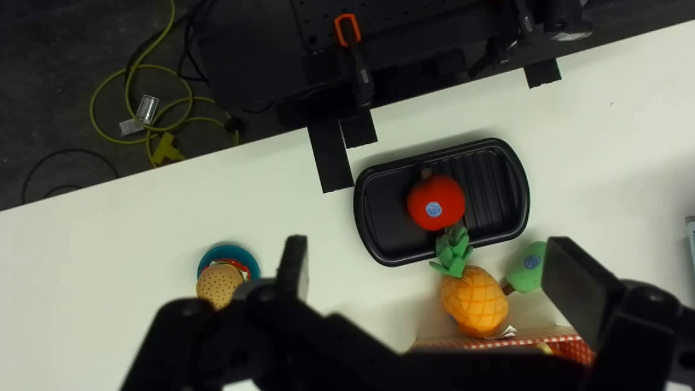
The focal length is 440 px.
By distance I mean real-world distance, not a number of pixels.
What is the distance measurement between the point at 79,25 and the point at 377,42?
1.375 meters

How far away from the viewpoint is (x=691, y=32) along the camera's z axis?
2.149 ft

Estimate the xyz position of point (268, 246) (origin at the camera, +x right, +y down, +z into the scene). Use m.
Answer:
(-0.122, 0.080, 0.678)

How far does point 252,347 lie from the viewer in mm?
114

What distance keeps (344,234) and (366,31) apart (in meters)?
0.295

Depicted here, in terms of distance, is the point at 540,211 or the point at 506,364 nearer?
the point at 506,364

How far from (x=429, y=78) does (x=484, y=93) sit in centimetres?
64.9

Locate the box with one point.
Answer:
(469, 344)

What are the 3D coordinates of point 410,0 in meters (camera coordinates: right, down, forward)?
(0.081, -0.250, 0.562)

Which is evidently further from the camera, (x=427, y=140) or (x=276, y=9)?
(x=427, y=140)

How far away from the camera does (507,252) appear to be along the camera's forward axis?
2.219 ft

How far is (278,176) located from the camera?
669mm

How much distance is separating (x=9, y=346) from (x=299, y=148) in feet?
1.860

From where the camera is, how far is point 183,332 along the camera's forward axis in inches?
3.89

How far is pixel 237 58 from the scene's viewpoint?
583 millimetres

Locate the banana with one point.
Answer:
(544, 347)

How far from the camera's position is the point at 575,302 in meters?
0.139

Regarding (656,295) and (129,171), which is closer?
(656,295)

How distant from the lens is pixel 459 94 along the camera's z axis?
2.168 feet
